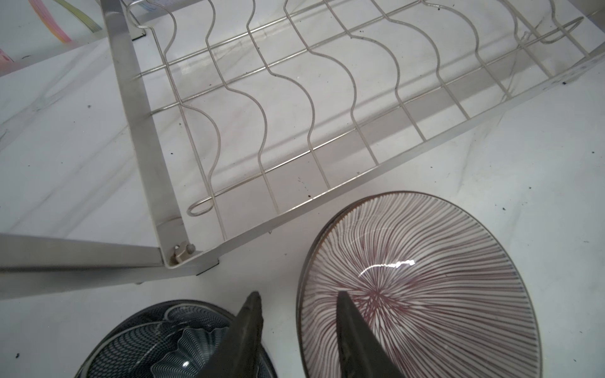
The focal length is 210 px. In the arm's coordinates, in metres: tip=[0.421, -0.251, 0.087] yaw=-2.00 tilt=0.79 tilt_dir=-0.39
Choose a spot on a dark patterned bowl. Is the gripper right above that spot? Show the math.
Dark patterned bowl: at (427, 274)
Where the gripper would land: (298, 301)
Gap right in the image ≈ 0.076 m
Gap up in the image ≈ 0.009 m
Image right, in the arm's axes = (cos(yaw), sin(yaw)) = (cos(-2.00), sin(-2.00)) = (-0.416, -0.909)
Image up, in the arm's axes = (-sin(yaw), cos(yaw)) = (0.909, -0.416)
Move = gap right · image right + gap up · image up = 0.076 · (-0.416, -0.909) + 0.009 · (0.909, -0.416) = (-0.023, -0.073) m
New position = tip + move = (0.421, -0.251) + (-0.023, -0.073) = (0.398, -0.324) m
Distance to move = √((-0.023)² + (-0.073)²) = 0.077 m
Lined up (within 0.02 m)? 0.077 ≥ 0.02, so no
